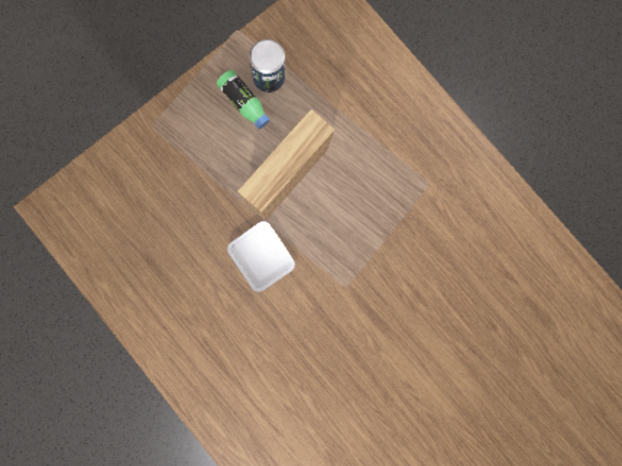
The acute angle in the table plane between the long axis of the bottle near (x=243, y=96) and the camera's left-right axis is 50 deg.
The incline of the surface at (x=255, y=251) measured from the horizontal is 0 deg.
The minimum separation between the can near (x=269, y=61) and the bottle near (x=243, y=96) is 2 cm.
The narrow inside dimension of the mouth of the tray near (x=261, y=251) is 8 cm.
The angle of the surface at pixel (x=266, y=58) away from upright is 90 deg.
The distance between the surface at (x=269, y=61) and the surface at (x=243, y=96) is 10 cm.
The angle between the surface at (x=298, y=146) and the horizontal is 0 deg.
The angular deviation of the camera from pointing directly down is 4 deg.
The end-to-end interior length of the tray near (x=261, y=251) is 10 cm.
